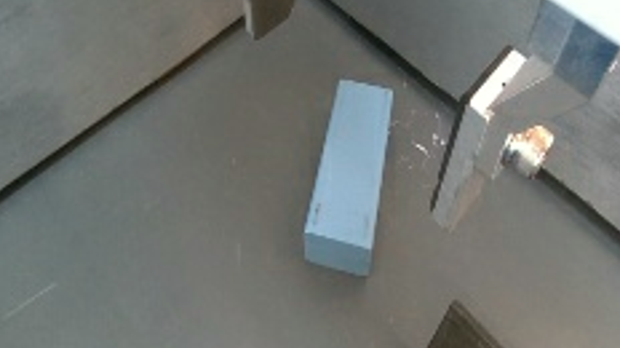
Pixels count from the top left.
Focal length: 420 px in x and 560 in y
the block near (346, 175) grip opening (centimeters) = 4
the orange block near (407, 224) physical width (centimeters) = Not in the image.
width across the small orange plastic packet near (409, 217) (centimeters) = Not in frame.
